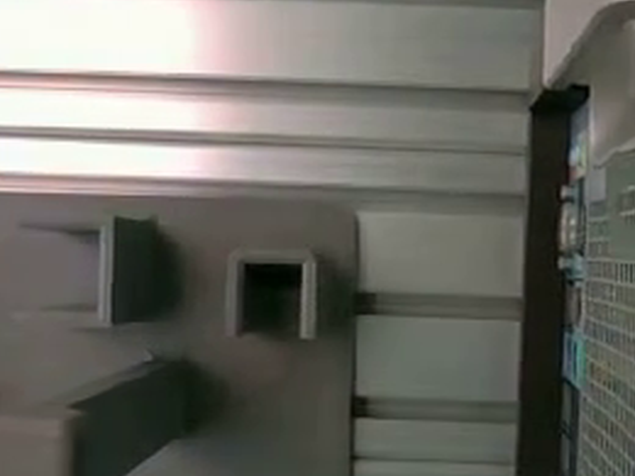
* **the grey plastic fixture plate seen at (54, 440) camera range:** 9.1 in.
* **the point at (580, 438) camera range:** 11.9 in.
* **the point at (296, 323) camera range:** 14.1 in.
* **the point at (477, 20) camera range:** 14.4 in.
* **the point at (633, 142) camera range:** 8.9 in.
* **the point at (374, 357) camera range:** 14.5 in.
